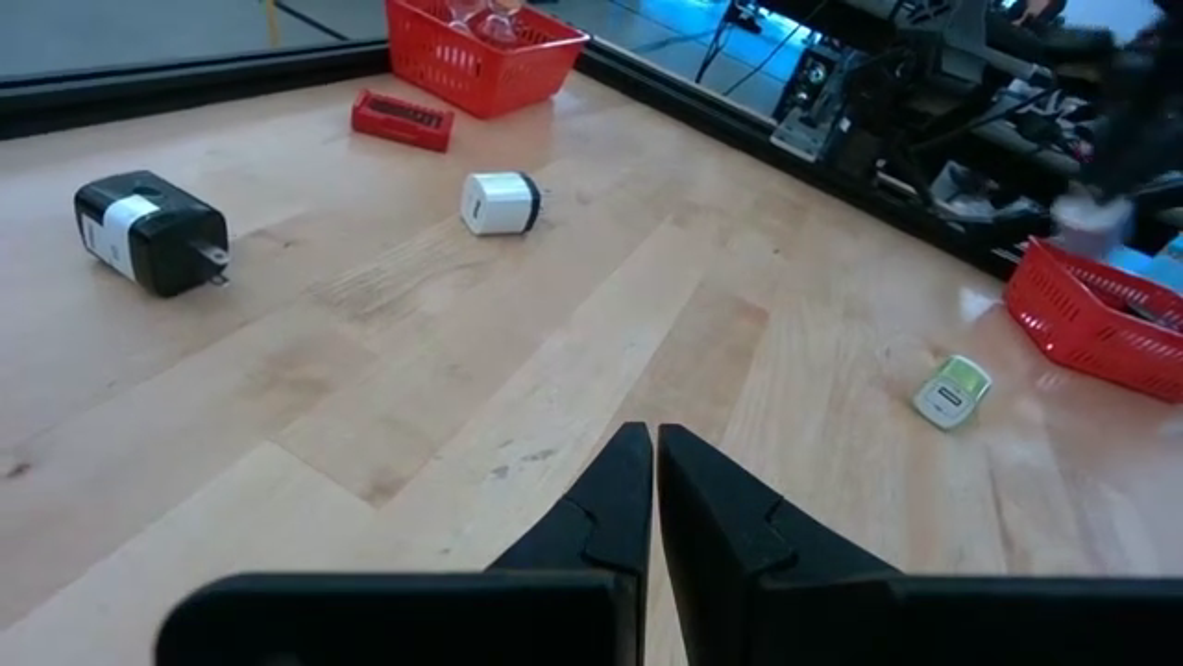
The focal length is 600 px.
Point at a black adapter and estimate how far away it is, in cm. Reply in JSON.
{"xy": [150, 228], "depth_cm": 21.2}
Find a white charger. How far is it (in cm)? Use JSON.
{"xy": [503, 195], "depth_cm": 32.3}
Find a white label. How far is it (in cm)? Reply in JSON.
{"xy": [104, 237], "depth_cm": 21.8}
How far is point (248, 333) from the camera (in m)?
0.230
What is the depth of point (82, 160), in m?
0.276
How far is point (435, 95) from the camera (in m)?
0.462
